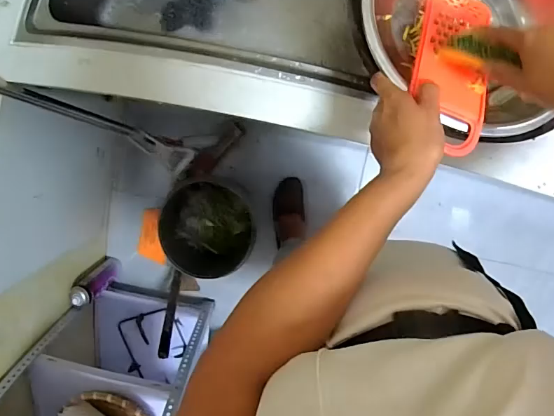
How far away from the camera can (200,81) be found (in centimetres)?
54.6

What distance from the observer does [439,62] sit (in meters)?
0.416

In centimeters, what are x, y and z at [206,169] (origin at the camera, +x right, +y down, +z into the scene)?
(-20.7, -11.1, 123.9)

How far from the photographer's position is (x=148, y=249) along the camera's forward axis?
1334mm

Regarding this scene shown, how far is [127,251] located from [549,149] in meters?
1.248

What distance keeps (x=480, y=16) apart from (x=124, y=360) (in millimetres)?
1322

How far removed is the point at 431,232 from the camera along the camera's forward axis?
1.328 meters

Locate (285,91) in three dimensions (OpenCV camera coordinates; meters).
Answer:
(0.005, -0.150, 0.550)

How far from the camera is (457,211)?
1297 millimetres

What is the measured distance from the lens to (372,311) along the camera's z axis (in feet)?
1.123

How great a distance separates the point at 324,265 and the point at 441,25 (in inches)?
12.34

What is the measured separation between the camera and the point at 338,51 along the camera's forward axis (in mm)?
736

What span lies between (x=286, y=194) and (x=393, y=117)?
0.945 m

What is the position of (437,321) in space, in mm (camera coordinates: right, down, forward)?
(126, 92, 320)

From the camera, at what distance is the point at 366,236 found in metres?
0.348

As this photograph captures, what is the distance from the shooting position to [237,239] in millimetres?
1220

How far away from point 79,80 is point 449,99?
47.5cm
